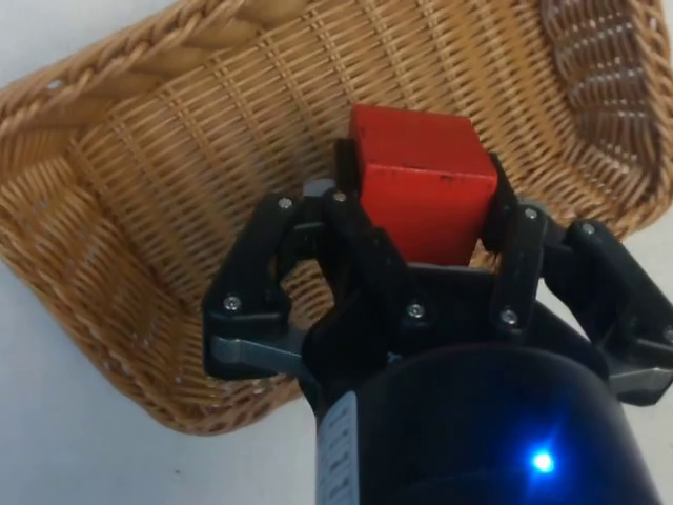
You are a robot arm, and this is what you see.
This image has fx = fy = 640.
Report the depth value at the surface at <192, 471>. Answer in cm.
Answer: 41.6 cm
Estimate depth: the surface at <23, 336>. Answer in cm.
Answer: 35.7 cm
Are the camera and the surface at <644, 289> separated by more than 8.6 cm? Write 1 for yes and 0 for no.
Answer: 1
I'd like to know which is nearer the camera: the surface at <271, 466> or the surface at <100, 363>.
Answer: The surface at <100, 363>
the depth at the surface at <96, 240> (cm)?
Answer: 31.9 cm
